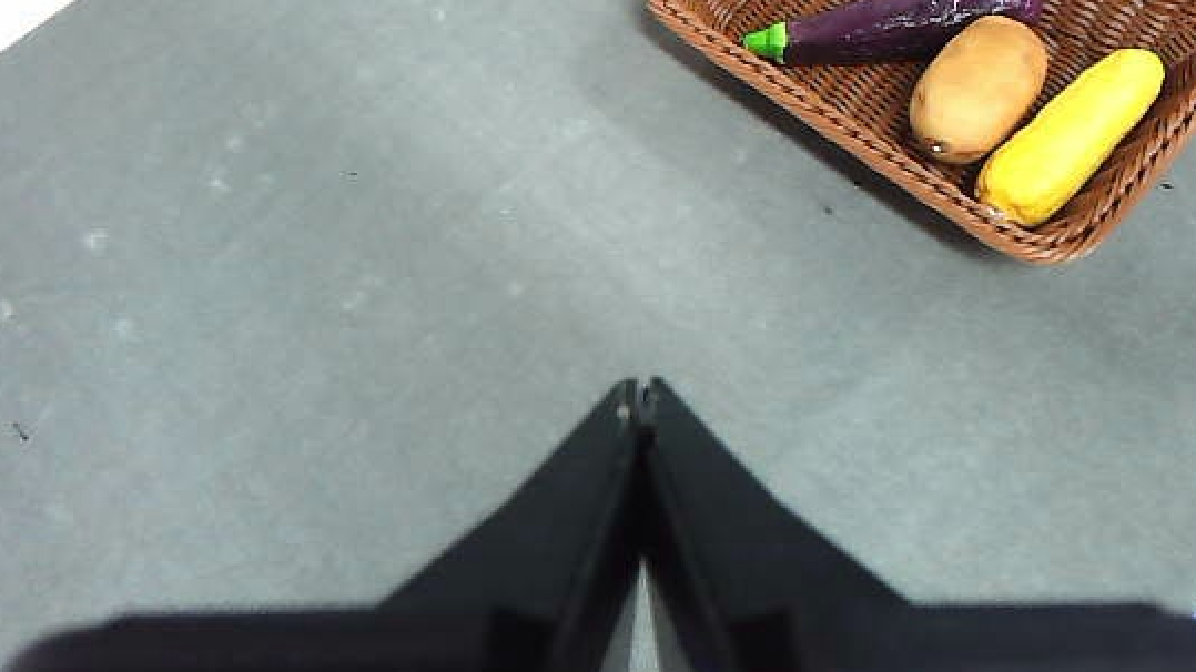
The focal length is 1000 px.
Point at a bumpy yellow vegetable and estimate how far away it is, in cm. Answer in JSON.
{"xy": [1063, 145], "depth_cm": 51.9}
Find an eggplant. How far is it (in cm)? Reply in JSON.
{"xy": [906, 23], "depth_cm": 58.8}
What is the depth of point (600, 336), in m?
0.559
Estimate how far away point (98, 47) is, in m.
0.723
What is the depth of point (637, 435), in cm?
11.1
